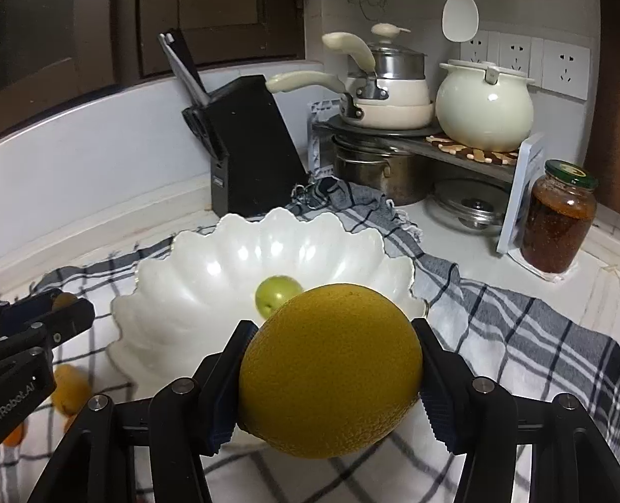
In this image, the depth of the spot at pixel (218, 438) is roughly 64 mm.
The distance from the camera to the spot at pixel (448, 368) comes out to 75 mm.
Depth comparison of the spot at pixel (586, 298) and the spot at pixel (425, 95): the farther is the spot at pixel (425, 95).
From the look of it, the spot at pixel (438, 211) is 509 mm from the camera.
The z-distance from the camera to the spot at pixel (472, 259) is 390 mm.
The camera sees the spot at pixel (195, 315) at a depth of 319 mm.
